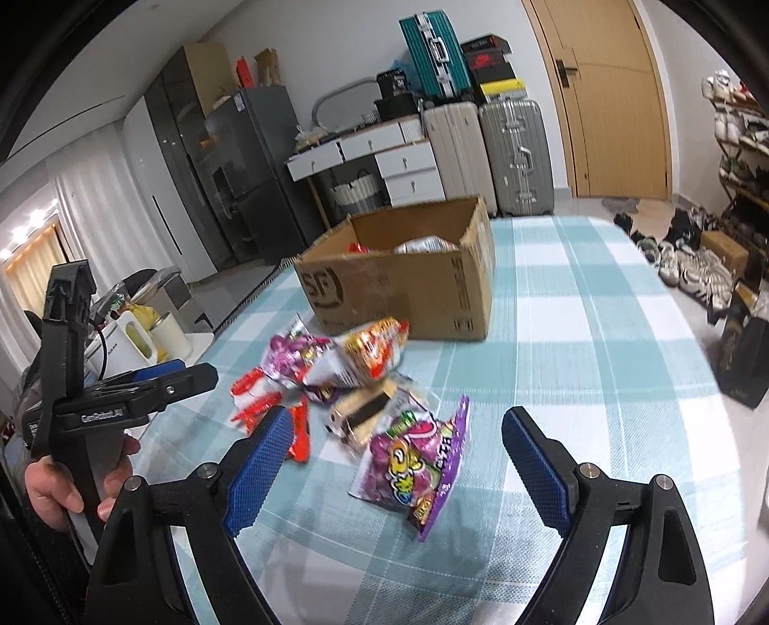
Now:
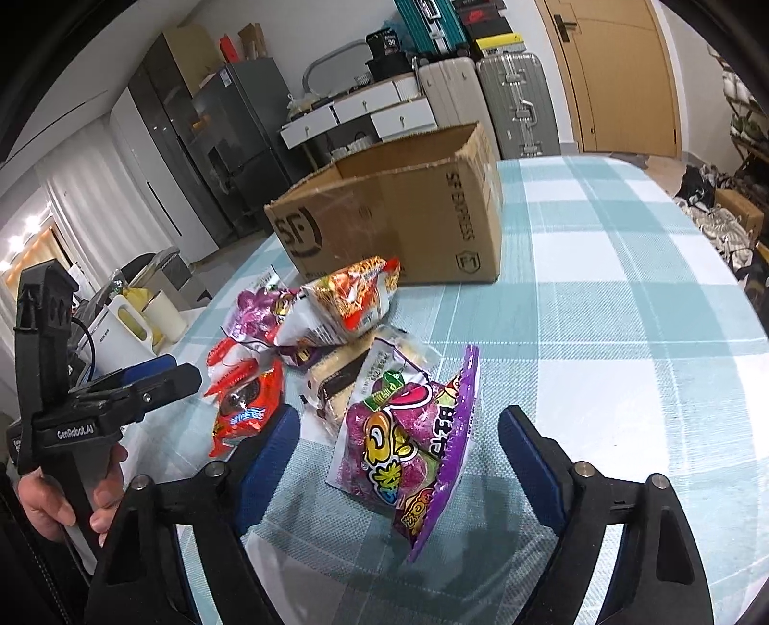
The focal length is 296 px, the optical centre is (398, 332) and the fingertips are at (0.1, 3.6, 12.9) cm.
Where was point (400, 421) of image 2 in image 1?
[416, 445]
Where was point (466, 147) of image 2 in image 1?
[468, 233]
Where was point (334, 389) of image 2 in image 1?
[356, 422]
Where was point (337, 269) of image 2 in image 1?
[357, 324]
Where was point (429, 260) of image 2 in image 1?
[432, 320]
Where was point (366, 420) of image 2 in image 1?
[390, 444]
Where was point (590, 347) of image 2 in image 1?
[555, 395]
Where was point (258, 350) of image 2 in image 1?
[286, 386]
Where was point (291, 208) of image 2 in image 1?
[318, 266]
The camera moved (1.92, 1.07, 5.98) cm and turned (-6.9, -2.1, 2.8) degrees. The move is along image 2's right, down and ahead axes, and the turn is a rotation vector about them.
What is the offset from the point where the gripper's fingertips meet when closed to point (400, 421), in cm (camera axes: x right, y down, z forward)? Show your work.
Match in image 1: (416, 445)
Lens distortion: small
With the camera's turn undone = (416, 445) rotated by (6.9, 2.1, -2.8) degrees = (431, 405)
Parallax in x = 431 - 400 = 31 px
Pixels from centre = 431 - 398 = 33 px
Depth = (focal length * move right - pixels from centre * move ahead) / parallax = (296 * 1.92 - 33 * 5.98) / 31 = (568.32 - 197.34) / 31 = 370.98 / 31 = 12.0 cm
Right of the camera = (x - centre x) * depth / focal length = (400 - 398) * 12.0 / 296 = 0.1 cm
Down from the camera = (y - centre y) * depth / focal length = (421 - 332) * 12.0 / 296 = 3.6 cm
Offset = (right, down, depth) - fingertips = (0.1, 3.6, 12.0) - (0.1, 3.6, 12.9) = (0.0, 0.0, -0.9) cm
Between the fingers? yes
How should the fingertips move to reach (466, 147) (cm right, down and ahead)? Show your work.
Match in image 1: (468, 233)
Lens distortion: too large to triangulate
Estimated depth: about 18.3 cm
Right of the camera: about 5.0 cm
Down from the camera: about -13.7 cm
Offset = (right, down, depth) - fingertips = (5.0, -13.7, 18.3) - (0.1, 3.6, 12.9) = (4.9, -17.3, 5.4) cm
Between the fingers? no
